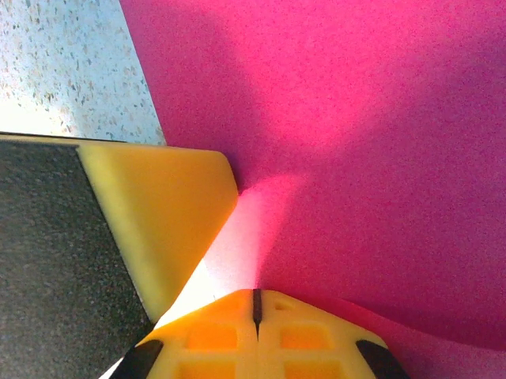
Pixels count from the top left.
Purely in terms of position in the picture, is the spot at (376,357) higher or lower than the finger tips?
Lower.

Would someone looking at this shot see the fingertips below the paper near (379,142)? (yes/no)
Yes.

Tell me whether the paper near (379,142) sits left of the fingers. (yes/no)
No.

